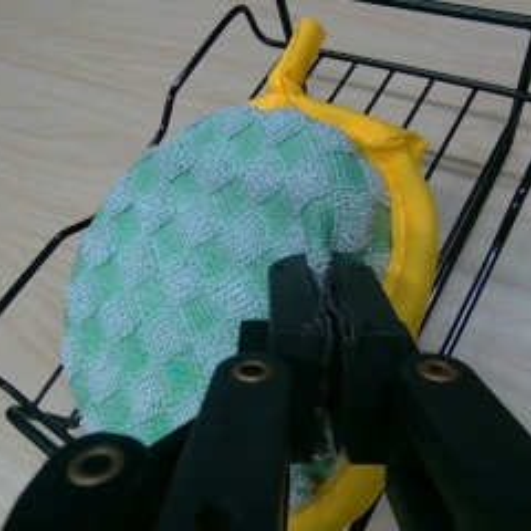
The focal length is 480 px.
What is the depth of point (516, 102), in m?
0.186
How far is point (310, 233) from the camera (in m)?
0.113
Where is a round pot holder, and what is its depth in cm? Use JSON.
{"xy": [286, 178], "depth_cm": 12.1}
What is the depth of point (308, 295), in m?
0.088
